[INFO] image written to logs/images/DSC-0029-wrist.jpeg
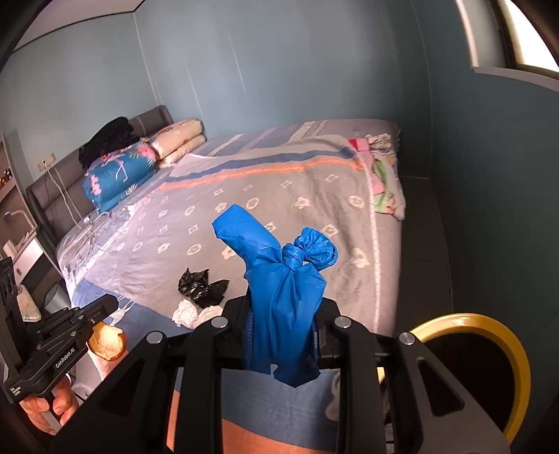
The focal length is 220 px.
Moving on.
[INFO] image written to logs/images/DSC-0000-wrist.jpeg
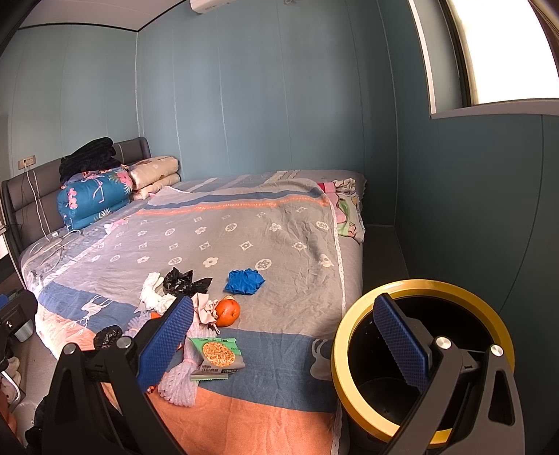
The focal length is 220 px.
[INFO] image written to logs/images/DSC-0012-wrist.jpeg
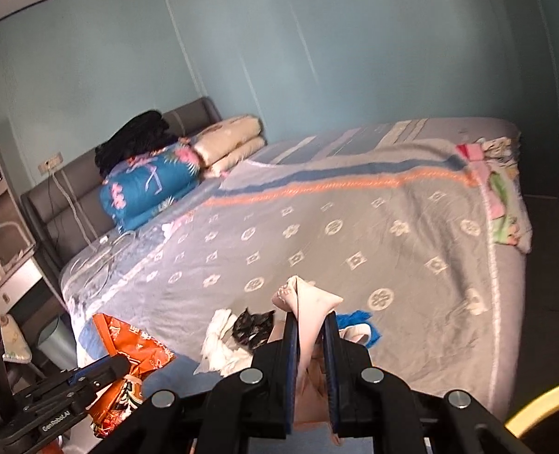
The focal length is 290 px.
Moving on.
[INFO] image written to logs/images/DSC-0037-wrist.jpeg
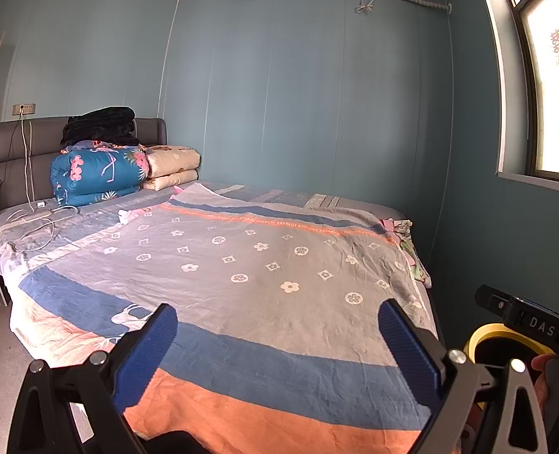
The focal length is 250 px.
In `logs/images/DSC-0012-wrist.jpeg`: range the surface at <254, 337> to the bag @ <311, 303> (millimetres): 363
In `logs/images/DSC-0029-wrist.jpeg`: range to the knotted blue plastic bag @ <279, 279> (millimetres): 95
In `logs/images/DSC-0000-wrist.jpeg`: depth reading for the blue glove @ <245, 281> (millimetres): 458
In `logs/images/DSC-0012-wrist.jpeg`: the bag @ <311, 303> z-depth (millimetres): 113
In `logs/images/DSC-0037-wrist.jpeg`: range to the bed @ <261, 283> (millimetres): 621
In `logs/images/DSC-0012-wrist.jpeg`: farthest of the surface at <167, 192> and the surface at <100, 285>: surface at <167, 192>
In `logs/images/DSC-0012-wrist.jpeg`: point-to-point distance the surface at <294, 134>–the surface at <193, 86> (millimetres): 1220
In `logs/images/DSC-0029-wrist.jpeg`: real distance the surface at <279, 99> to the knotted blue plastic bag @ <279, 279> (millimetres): 1765
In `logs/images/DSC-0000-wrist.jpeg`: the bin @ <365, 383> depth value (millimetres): 258
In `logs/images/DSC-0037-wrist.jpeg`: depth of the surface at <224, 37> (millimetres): 1839
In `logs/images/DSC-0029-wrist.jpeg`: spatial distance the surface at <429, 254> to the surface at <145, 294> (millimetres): 1179
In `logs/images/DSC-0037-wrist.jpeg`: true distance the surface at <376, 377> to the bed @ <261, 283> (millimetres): 368
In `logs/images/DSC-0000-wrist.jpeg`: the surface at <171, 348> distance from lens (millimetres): 82
